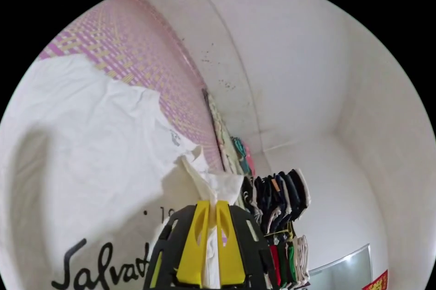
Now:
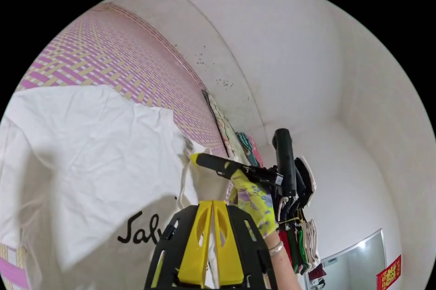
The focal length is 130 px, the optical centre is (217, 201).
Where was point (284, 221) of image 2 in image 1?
[273, 233]
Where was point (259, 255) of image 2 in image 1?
on the gripper
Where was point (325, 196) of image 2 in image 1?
[315, 210]
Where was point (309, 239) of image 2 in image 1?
[299, 256]
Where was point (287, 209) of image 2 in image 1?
[278, 222]
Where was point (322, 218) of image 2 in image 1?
[311, 231]
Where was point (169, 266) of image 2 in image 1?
on the gripper
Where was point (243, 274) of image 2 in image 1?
on the gripper
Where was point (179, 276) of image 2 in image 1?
on the gripper
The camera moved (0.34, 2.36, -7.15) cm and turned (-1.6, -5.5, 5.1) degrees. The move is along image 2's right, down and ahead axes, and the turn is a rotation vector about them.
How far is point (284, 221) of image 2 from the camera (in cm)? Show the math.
Match in image 1: (273, 233)
Lens distortion: too large to triangulate
Depth ≈ 112.5 cm
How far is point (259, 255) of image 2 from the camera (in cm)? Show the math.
Match in image 1: it moves with the camera, so can't triangulate
Depth ≈ 7.3 cm
